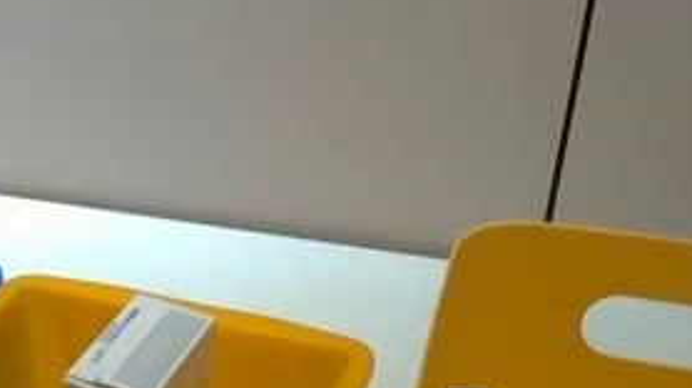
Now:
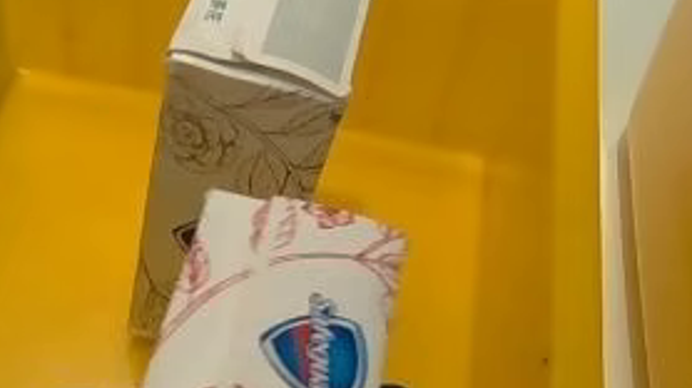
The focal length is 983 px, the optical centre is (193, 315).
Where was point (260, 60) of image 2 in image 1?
[109, 383]
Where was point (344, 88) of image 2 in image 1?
out of view
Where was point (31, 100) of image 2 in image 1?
out of view
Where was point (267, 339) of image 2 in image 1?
out of view
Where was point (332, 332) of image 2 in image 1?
out of view
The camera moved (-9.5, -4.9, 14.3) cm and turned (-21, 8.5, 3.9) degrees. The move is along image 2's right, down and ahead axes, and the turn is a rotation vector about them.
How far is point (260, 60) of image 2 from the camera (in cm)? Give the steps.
Same point in image 1: (109, 383)
Lens distortion: small
Without the rotation = (109, 383) rotated by (21, -8.5, -3.9) degrees = (-57, 22)
Disparity in x = -57 - 260 = -317 px
Pixels from centre = -57 - 193 = -250 px
Depth = (focal length * move right - pixels from centre * move ahead) / disparity = (983 * (-9.5) - (-250) * 14.3) / (-317) = (-9338.5 - (-3575)) / (-317) = -5763.5 / (-317) = 18.2 cm
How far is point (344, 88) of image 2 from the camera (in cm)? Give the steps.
Same point in image 1: out of view, so can't triangulate
Depth: about 18.3 cm
